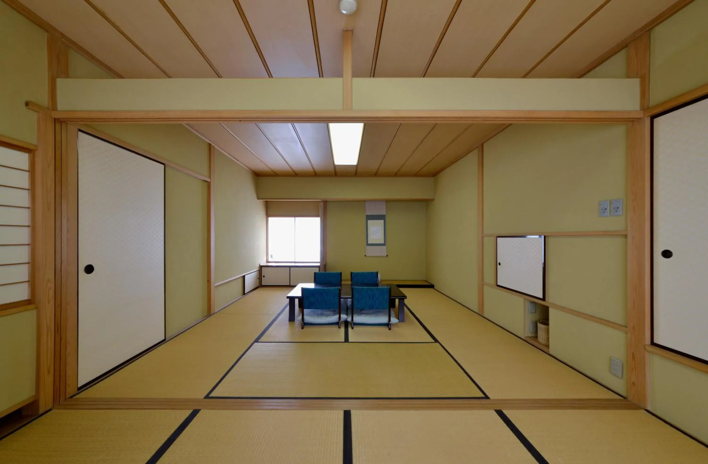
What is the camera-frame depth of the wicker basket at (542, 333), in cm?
305.1
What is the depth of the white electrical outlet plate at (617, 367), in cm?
216.6
